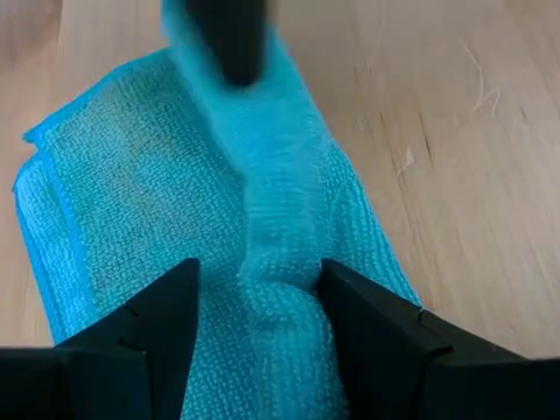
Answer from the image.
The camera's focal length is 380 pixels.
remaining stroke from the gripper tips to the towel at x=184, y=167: 36 mm
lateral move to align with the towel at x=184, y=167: 25 mm left
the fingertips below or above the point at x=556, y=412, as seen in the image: above
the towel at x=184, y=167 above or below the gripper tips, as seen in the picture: above
